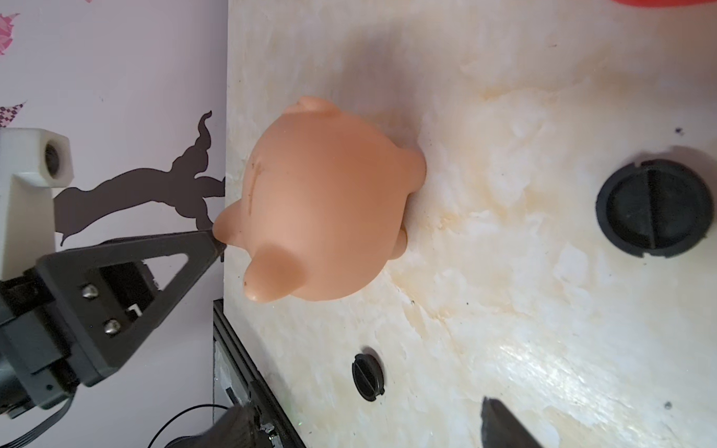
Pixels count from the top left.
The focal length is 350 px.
Seen from the camera, the spot at pixel (318, 198) lies at a depth of 7.3 inches.
Along the depth axis, the spot at pixel (444, 146) lies beyond the spot at pixel (537, 85) by 1.9 inches.
Between the spot at pixel (423, 321) and the spot at pixel (139, 106), the nearer to the camera turns out to be the spot at pixel (423, 321).
